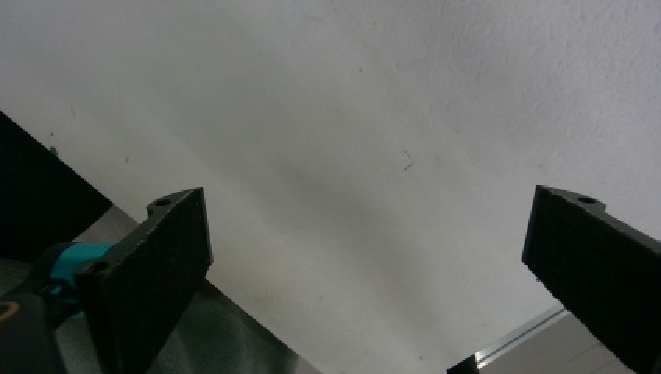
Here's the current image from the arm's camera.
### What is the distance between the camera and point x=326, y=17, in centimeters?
11.0 cm

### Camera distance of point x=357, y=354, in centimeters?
15.7 cm

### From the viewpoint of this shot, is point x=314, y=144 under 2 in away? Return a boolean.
False

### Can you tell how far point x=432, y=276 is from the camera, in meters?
0.144 m

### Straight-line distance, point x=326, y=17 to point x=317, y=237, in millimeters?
80 mm

